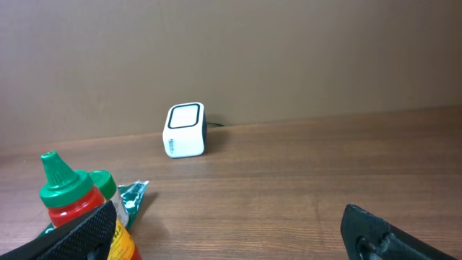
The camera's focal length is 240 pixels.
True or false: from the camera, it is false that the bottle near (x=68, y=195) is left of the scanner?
false

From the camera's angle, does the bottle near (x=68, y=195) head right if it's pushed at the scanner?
yes

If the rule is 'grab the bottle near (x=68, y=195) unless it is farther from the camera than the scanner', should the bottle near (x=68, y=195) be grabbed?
yes

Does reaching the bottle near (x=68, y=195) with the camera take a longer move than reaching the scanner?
no

